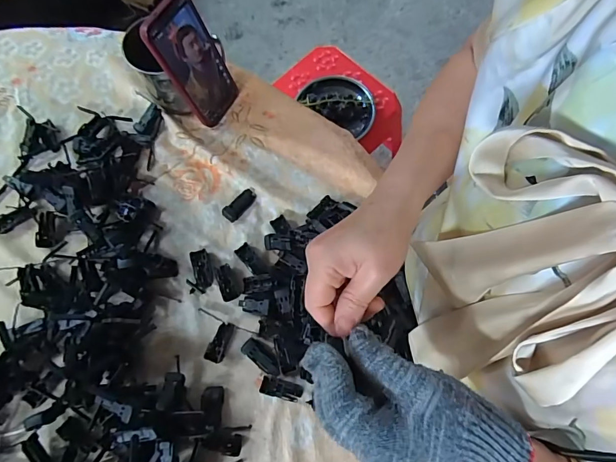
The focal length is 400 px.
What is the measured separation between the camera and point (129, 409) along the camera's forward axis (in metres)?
0.42

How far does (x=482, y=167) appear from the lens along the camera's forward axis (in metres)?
0.24

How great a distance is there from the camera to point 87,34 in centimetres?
67.6

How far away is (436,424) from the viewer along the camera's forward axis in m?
0.23

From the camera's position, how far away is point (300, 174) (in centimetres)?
56.3

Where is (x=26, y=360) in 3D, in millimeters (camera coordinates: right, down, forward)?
(-336, 156, 505)

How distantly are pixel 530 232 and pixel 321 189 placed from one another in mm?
355

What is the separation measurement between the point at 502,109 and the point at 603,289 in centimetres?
14.9

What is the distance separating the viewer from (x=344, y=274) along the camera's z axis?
0.900 feet

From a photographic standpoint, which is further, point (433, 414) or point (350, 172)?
point (350, 172)

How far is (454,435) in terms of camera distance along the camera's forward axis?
0.23 m

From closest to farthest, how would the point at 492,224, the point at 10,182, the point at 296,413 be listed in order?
the point at 492,224 < the point at 296,413 < the point at 10,182

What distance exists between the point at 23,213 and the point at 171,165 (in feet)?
0.66

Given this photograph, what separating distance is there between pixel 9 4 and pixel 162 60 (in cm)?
142.0

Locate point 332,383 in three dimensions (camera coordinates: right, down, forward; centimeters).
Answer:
(1.6, 9.6, 24.8)

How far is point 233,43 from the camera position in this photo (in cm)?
170.3

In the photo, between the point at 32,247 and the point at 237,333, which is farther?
the point at 32,247

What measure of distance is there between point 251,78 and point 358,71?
1.532ft

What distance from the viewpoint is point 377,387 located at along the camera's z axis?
254 mm

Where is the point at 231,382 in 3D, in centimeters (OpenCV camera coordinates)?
(-9.0, 18.2, 48.1)

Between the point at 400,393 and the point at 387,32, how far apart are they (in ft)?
5.68

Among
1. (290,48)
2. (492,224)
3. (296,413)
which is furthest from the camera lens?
(290,48)
